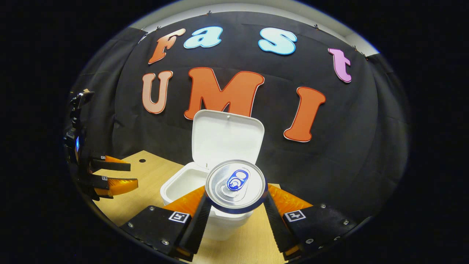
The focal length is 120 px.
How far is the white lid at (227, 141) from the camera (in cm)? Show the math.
Physical size ≈ 18.9 cm
Opposite edges: (192, 137), (260, 146)
Apparent size = √((260 - 192)² + (146 - 137)²) = 69 px
Distance from the camera = focal length · physical size / apparent size = 120 · 18.9 / 69 = 32.9 cm
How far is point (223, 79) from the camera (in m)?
0.44
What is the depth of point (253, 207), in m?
0.10
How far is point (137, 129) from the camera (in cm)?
68.7
